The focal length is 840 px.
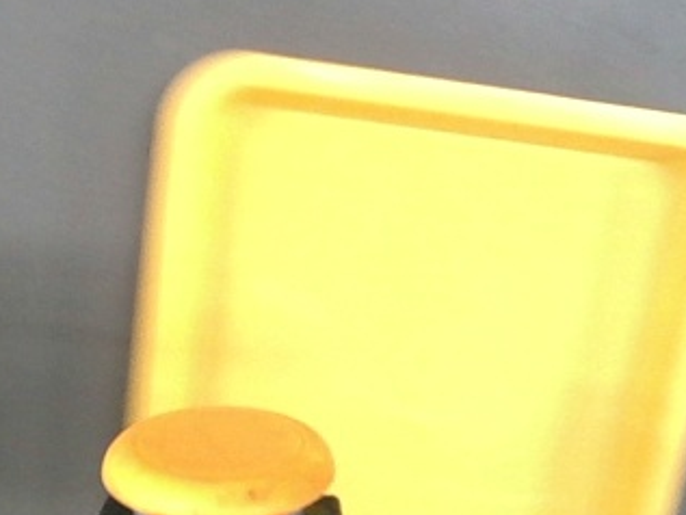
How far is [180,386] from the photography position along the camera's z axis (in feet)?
1.346

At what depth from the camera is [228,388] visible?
16.84 inches

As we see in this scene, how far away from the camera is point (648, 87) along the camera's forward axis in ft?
1.352

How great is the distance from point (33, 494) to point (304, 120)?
0.806ft

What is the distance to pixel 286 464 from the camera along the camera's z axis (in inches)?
5.74

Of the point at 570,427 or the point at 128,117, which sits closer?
the point at 128,117

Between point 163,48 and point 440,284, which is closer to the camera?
point 163,48

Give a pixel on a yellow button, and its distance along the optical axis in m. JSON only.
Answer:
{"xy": [217, 470], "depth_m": 0.141}

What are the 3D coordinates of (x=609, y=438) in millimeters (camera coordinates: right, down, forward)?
(136, 94, 447)

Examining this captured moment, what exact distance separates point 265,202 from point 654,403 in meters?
0.215

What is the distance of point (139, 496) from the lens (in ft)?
0.443

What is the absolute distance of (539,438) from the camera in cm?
44.6

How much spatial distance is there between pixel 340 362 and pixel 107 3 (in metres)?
0.210

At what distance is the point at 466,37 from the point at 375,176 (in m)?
0.077

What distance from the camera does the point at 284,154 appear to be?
40.5 cm

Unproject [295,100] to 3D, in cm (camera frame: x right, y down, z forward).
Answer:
(-2.3, -7.3, 39.0)

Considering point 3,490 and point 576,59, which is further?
point 3,490

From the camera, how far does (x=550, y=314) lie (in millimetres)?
432
